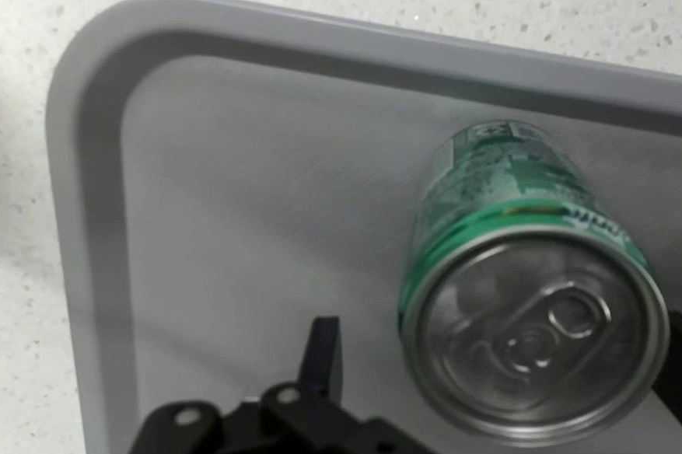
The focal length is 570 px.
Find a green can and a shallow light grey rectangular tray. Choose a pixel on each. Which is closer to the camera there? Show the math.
Green can: at (535, 316), depth ≈ 11.9 cm
Shallow light grey rectangular tray: at (252, 120), depth ≈ 20.9 cm
Depths: 11.9 < 20.9
Closer to the camera: green can
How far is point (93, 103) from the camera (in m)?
0.200
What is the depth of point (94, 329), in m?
0.241
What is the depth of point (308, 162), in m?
0.214
